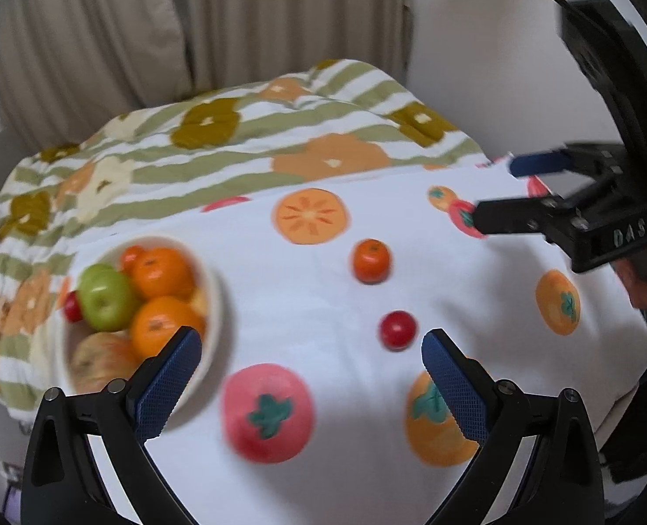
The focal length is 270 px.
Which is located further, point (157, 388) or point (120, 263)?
point (120, 263)

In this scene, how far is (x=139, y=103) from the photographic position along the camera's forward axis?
84.9 centimetres

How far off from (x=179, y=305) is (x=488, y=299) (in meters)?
0.282

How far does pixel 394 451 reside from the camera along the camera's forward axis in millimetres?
164

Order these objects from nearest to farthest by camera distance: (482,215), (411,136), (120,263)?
(482,215) < (120,263) < (411,136)

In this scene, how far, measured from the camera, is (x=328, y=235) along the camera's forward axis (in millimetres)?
280

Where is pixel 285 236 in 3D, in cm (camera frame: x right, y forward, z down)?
(-3.9, 27.8, -2.7)

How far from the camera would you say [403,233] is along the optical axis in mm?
281

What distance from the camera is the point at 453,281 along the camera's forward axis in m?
0.248

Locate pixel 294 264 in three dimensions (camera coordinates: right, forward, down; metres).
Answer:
(-0.028, 0.260, 0.002)

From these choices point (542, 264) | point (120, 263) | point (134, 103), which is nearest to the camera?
point (120, 263)

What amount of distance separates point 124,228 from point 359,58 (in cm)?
125.8

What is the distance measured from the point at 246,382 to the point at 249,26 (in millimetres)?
1261

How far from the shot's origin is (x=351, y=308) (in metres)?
0.235

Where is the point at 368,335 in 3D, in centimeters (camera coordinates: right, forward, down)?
(3.8, 22.1, 6.2)

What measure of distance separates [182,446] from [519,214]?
27.3 centimetres

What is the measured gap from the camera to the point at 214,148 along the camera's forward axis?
2.280ft

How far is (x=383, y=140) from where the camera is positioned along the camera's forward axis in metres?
0.653

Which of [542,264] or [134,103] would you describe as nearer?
[542,264]

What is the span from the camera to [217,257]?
0.264 m

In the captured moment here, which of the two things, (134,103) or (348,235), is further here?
(134,103)

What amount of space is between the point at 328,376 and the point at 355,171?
1.654 feet

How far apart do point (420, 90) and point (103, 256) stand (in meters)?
1.372
